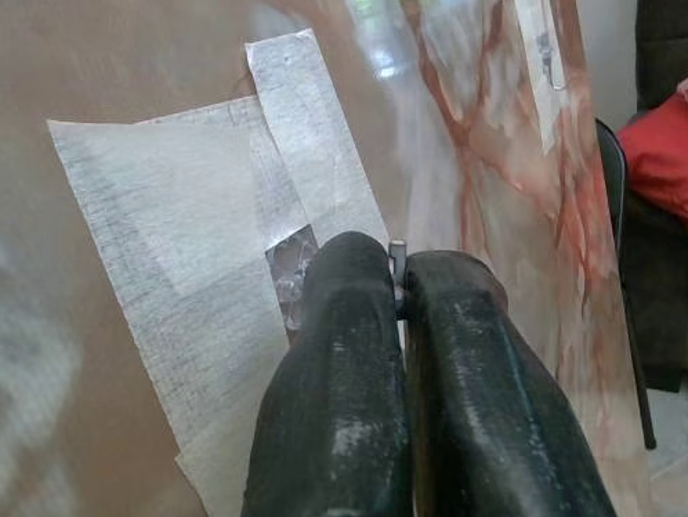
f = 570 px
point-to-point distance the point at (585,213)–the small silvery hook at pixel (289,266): 36.2 cm.
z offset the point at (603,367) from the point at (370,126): 28.1 cm.
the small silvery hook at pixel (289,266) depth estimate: 13.4 cm.
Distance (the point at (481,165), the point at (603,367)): 28.3 cm.
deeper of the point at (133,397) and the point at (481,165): The point at (481,165).
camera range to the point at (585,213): 43.2 cm.
